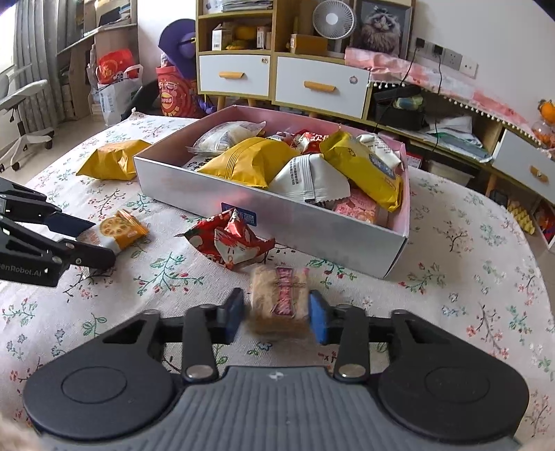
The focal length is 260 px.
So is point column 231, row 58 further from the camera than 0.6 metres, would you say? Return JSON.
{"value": true}
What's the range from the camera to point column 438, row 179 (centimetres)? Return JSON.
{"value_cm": 32.4}
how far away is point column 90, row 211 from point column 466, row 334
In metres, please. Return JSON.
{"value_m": 0.383}
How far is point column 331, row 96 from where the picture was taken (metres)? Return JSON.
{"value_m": 0.873}
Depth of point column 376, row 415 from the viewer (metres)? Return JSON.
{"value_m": 0.040}
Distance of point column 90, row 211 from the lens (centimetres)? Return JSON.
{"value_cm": 23.7}
